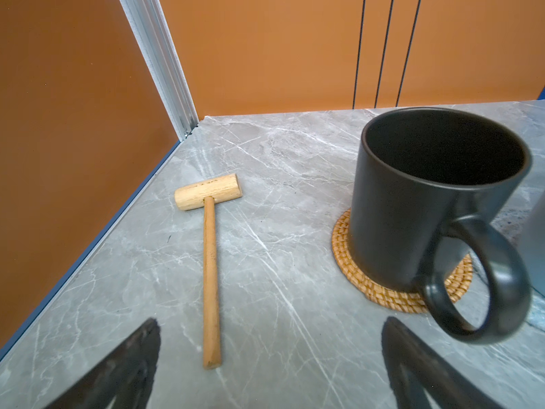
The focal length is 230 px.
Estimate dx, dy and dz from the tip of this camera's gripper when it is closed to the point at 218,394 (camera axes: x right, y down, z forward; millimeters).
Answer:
(-34, 66, 56)

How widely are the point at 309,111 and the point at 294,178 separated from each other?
0.597 feet

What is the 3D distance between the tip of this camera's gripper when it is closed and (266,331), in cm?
8.7

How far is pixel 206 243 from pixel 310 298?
0.104m

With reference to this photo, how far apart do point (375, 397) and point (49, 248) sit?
1.155 feet

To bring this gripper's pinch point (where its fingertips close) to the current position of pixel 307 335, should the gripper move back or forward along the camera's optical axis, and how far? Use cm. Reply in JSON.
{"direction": "forward", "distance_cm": 7.2}

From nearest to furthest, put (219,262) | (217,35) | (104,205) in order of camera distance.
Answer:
(219,262) → (104,205) → (217,35)

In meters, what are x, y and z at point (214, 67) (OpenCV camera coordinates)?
(-0.108, -0.240, 0.425)

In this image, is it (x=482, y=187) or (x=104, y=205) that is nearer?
(x=482, y=187)

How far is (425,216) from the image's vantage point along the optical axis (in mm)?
120

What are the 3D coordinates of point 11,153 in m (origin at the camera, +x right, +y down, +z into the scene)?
(-0.262, -0.048, 0.228)

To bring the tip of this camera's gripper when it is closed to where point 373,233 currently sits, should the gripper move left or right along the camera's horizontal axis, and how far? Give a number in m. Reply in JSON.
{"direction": "right", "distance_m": 0.068}

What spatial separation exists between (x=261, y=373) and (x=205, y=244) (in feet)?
0.360

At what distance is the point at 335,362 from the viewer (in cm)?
15.4

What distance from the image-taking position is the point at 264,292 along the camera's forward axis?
194 millimetres

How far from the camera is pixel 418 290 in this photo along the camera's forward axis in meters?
0.156

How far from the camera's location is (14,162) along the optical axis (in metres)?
0.230

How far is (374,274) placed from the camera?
0.573 ft

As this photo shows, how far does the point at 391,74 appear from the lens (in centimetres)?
37.8

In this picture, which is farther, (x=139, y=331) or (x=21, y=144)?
(x=21, y=144)

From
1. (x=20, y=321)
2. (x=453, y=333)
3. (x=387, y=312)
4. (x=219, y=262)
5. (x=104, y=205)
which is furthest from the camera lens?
(x=104, y=205)

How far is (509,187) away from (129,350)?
0.168m

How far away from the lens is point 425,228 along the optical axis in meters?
0.125

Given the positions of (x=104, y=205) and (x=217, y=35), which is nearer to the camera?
(x=104, y=205)

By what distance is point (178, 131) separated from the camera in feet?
1.600

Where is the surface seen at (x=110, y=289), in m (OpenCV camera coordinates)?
(-0.152, 0.074, 0.215)

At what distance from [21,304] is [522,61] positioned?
0.708m
